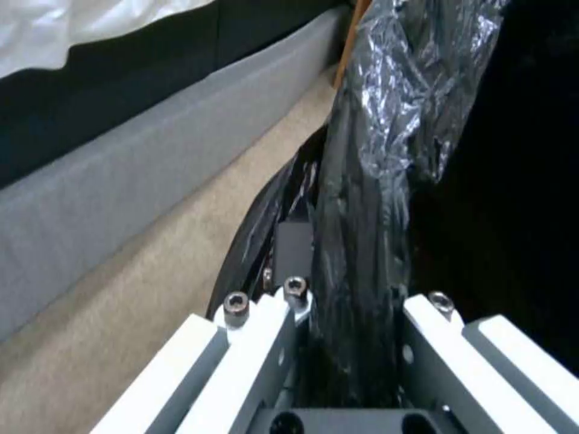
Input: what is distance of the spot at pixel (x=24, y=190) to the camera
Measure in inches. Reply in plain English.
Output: 13.1 inches.
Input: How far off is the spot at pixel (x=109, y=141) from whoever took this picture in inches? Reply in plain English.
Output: Depth: 16.2 inches.
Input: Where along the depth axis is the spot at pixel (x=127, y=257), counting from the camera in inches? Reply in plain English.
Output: Depth: 20.4 inches.
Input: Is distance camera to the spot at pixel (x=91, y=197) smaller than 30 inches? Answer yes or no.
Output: yes
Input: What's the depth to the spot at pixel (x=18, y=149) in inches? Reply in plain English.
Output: Roughly 12.5 inches.
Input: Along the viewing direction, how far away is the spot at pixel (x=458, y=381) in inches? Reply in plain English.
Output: The spot at pixel (x=458, y=381) sits about 2.6 inches away.
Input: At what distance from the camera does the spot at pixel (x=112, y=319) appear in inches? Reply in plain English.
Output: The camera is 17.9 inches from the spot at pixel (x=112, y=319).
